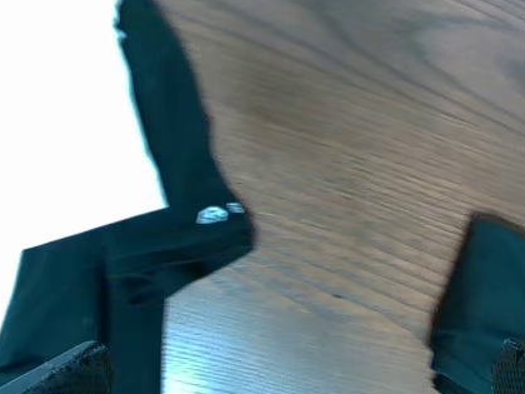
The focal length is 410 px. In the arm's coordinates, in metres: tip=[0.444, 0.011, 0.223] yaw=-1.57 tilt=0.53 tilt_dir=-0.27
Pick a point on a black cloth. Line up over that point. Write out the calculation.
Black cloth: pixel (99, 278)
Where the gripper would land: (256, 276)
Gap right in the image ≈ -0.112 m
Gap up in the image ≈ 0.000 m
Image right, in the arm's axes = (cos(yaw), sin(yaw)) = (cos(-1.57), sin(-1.57)) = (0.001, -1.000)
Image up, in the arm's axes = (-sin(yaw), cos(yaw)) = (1.000, 0.001)
Move = gap right · image right + gap up · image up = -0.112 · (0.001, -1.000) + 0.000 · (1.000, 0.001) = (0.000, 0.112) m
Target = tip + move = (0.444, 0.011) + (0.000, 0.112) = (0.444, 0.123) m
Distance to move = √(0.000² + 0.112²) = 0.112 m
Lined up before moving (within 0.02 m)? 0.112 ≥ 0.02, so no
